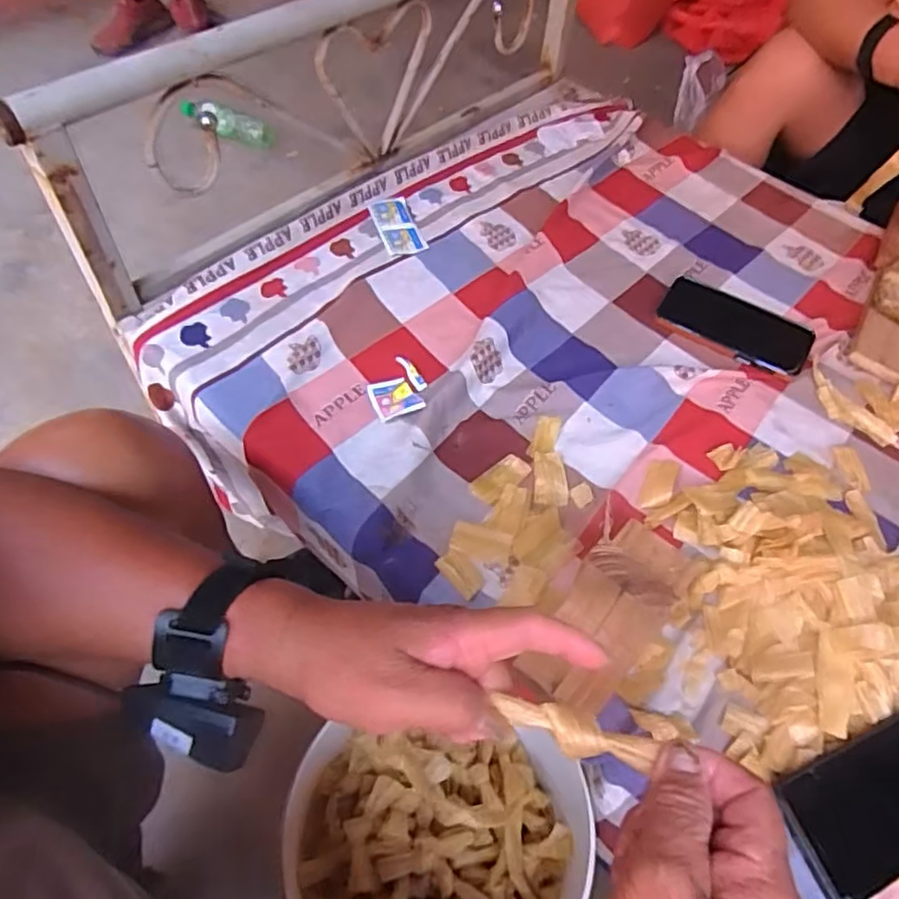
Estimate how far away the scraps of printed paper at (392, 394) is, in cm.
65.0
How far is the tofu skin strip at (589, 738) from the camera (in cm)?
31.6
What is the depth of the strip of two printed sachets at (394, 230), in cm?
79.6
